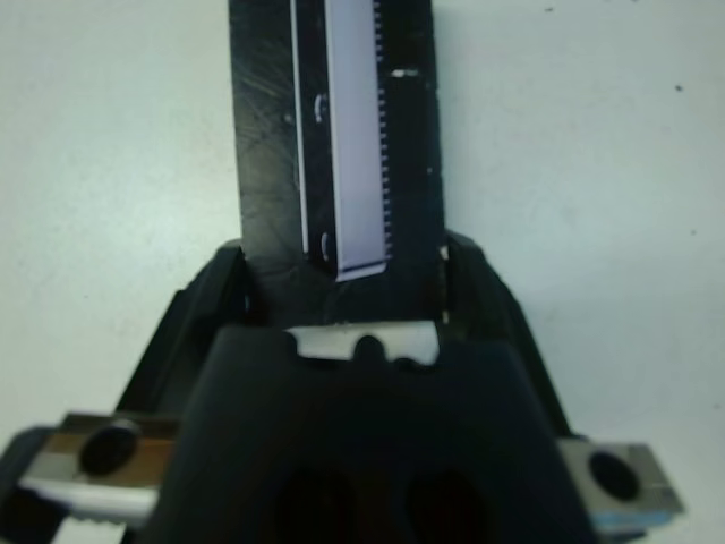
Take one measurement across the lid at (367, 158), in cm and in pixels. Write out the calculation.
Actual size ≈ 5.8 cm
Edges: (237, 166), (440, 154)
Size in the image = √((440 − 237)² + (166 − 154)²) = 203 px
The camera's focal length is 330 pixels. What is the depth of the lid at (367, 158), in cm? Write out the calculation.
Depth = focal length × actual size ÷ size in the image = 330 × 5.8 ÷ 203 = 9.4 cm
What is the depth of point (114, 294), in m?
0.110
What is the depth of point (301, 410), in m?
0.047
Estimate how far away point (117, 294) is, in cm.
11.0
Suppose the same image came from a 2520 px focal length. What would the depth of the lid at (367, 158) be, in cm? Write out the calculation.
Depth = focal length × actual size ÷ size in the image = 2520 × 5.8 ÷ 203 = 72.0 cm
